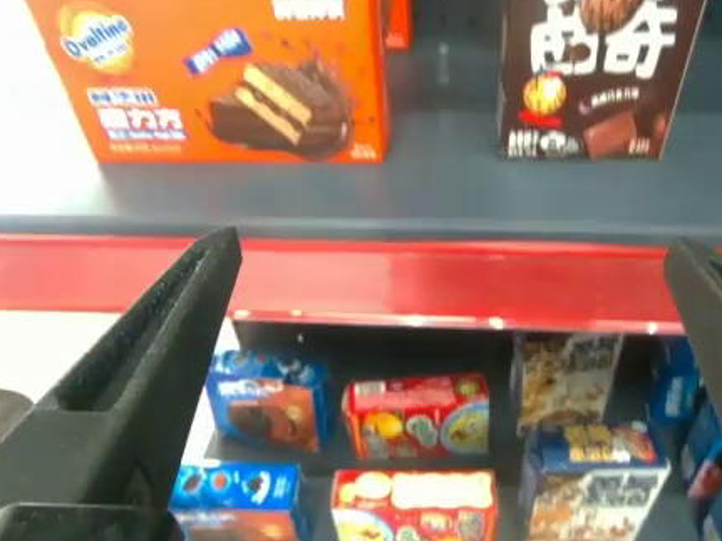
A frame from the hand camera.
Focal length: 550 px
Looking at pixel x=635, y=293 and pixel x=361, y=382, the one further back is pixel x=361, y=382.
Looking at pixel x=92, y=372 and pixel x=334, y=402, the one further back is pixel x=334, y=402.
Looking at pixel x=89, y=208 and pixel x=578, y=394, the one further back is pixel x=578, y=394.
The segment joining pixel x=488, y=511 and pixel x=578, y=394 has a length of 18.6 cm.
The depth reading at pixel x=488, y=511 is 46.7 cm.
